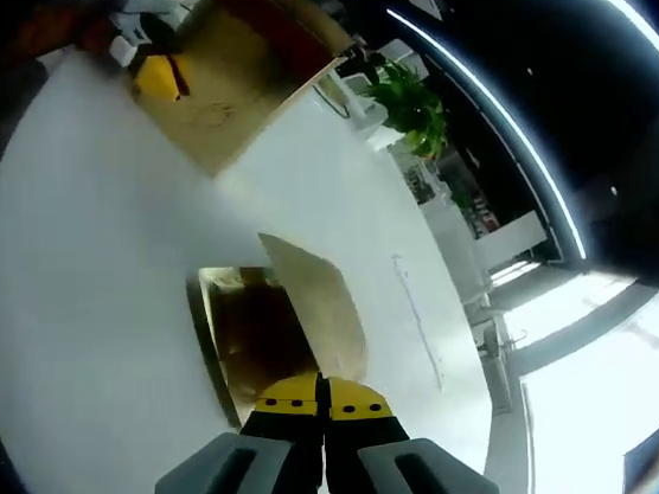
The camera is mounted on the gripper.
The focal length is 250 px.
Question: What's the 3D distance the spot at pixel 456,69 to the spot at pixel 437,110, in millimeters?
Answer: 4304 mm.

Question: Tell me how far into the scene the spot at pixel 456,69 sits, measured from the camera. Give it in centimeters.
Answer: 328.3 cm.

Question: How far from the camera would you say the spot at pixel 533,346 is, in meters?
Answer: 1.695 m.

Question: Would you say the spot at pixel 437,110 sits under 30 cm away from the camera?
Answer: No.

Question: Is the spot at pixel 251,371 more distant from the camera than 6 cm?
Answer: Yes.

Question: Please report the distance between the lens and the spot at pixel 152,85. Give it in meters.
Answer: 0.133 m.

